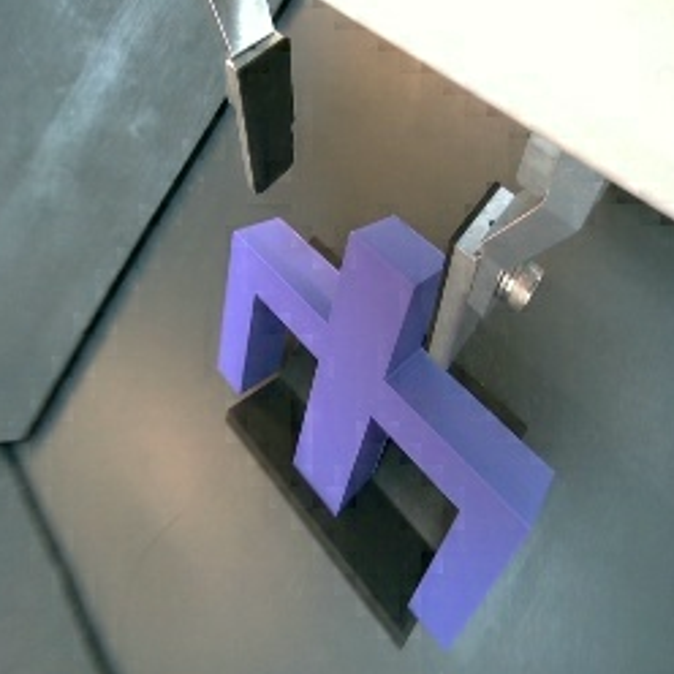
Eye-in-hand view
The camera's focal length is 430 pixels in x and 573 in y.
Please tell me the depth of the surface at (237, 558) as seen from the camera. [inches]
9.7 in

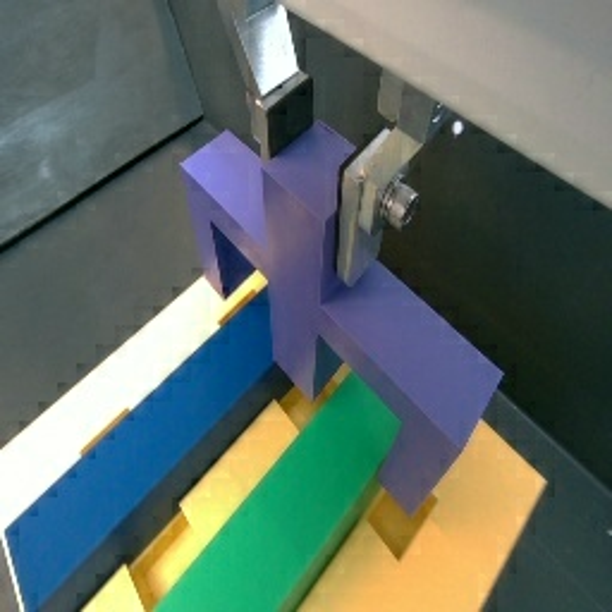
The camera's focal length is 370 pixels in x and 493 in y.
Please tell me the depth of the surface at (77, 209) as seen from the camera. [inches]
16.4 in

